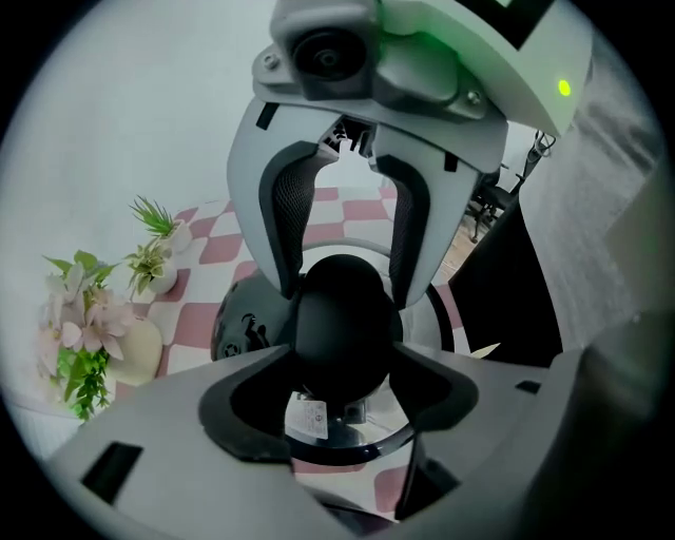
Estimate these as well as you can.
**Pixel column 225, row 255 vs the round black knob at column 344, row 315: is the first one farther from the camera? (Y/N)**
Y

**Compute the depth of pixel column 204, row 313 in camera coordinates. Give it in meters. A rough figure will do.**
about 0.18 m

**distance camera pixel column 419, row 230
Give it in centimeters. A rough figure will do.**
about 8 cm

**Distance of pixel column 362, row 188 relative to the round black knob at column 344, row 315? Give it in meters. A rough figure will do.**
about 0.33 m

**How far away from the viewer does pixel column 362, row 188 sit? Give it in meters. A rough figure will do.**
about 0.34 m

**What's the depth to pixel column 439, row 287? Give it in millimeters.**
about 206 mm

